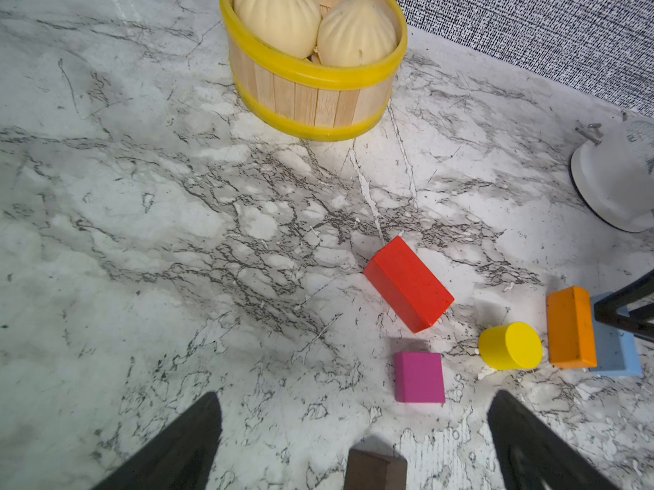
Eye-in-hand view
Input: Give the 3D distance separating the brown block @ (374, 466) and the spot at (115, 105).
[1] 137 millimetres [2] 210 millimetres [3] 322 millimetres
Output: 3
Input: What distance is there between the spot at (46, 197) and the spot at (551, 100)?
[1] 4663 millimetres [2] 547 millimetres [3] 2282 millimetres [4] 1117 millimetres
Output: 2
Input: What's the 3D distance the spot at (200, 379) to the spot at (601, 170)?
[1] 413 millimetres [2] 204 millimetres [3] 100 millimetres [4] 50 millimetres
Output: 1
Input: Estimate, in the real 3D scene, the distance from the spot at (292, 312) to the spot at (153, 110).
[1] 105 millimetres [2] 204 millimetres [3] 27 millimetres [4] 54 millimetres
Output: 2
